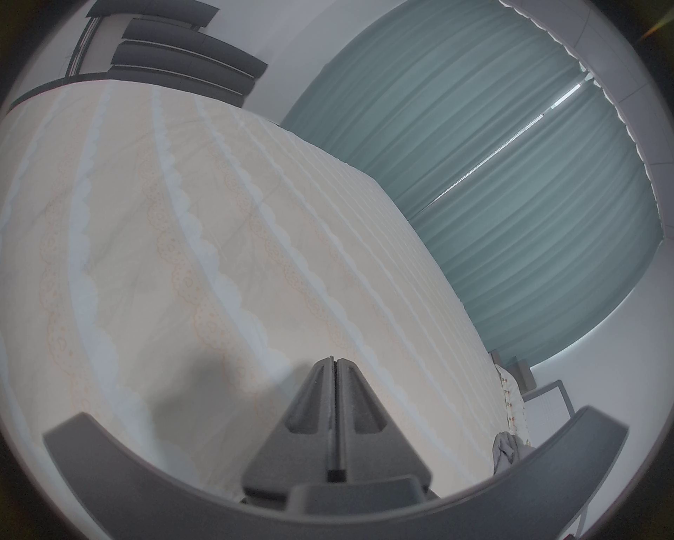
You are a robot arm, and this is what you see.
Measured from the camera, the point at x=348, y=226 is 291 millimeters away.
Measured from the camera, the point at x=296, y=269 is 157 millimeters away.
Measured from the camera, the point at x=479, y=296 is 1166 millimeters away.
